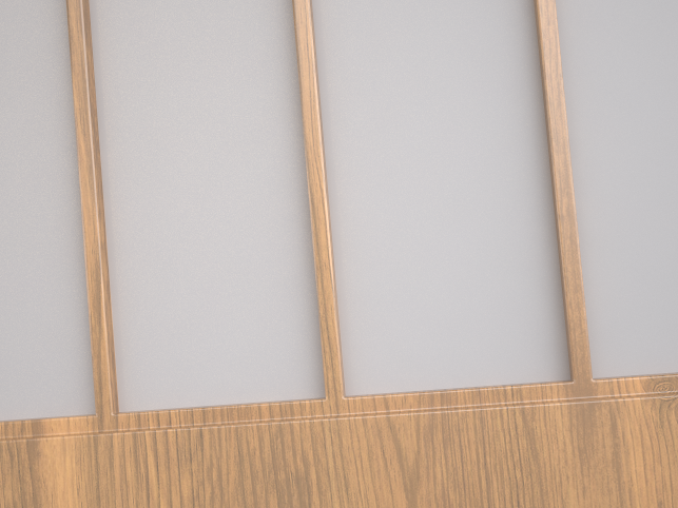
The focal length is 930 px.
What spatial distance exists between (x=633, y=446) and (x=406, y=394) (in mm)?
119

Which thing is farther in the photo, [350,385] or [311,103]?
[350,385]

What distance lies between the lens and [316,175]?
0.52m

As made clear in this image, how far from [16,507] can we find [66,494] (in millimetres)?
31

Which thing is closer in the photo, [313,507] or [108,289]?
[313,507]

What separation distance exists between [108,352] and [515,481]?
24cm

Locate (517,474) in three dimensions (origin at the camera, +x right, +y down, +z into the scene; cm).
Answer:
(9, 12, 49)

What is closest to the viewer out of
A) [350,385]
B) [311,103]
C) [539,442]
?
[539,442]

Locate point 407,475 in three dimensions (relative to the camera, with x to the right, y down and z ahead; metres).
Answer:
(0.04, 0.12, 0.50)

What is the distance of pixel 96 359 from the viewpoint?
530 mm

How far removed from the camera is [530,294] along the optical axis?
370 cm

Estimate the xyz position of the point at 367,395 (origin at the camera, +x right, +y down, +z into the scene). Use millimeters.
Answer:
(16, 78, 515)

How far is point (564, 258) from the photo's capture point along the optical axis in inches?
19.9

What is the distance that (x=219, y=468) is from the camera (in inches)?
20.1

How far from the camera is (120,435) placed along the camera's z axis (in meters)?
0.52

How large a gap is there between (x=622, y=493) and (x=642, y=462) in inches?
0.8

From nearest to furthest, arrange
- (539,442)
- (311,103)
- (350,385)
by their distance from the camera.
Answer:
(539,442) < (311,103) < (350,385)

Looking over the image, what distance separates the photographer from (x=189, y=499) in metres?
0.51

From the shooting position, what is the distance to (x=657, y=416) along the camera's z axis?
1.60 feet

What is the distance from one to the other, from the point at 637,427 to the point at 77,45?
1.23ft

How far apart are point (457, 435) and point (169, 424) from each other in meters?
0.16

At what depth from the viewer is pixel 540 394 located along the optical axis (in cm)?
50

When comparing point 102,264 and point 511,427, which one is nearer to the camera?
point 511,427
